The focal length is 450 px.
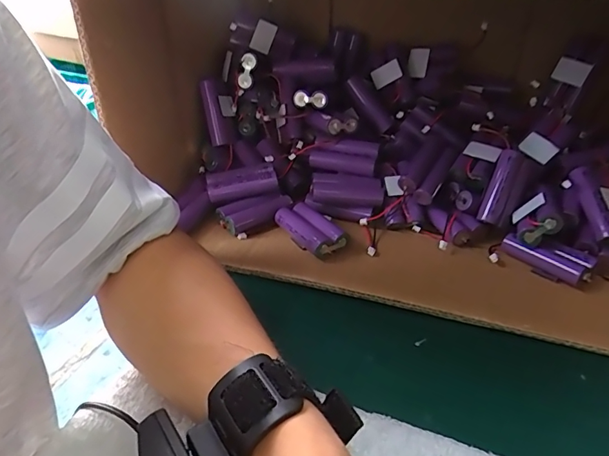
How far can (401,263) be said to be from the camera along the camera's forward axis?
0.379 meters

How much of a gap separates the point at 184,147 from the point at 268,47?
13.6 cm

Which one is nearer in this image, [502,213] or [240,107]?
[502,213]

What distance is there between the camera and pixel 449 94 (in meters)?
0.452

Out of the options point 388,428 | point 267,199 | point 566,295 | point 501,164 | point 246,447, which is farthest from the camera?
point 267,199

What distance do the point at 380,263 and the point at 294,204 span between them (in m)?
0.100

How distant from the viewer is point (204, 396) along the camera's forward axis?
0.225 meters

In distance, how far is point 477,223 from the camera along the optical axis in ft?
1.322

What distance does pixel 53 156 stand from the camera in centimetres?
22.9

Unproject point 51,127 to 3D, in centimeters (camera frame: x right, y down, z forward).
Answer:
(-12.8, -5.1, 23.0)

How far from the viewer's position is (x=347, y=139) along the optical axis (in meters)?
0.446

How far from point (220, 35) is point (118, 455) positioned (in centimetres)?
36.5

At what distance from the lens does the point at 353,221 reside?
1.421 feet

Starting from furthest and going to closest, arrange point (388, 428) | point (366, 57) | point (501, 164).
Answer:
point (366, 57) > point (501, 164) > point (388, 428)

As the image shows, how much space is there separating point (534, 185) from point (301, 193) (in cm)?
21.6

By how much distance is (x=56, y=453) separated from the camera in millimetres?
238

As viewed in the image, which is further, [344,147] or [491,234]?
[344,147]

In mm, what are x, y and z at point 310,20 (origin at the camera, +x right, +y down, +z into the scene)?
(7, -228, 499)

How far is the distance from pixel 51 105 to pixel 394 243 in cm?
28.5

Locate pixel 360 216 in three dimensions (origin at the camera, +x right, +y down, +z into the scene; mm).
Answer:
(53, -11, 431)

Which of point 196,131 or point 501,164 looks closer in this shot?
point 501,164

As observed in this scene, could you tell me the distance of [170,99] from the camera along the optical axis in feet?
1.387
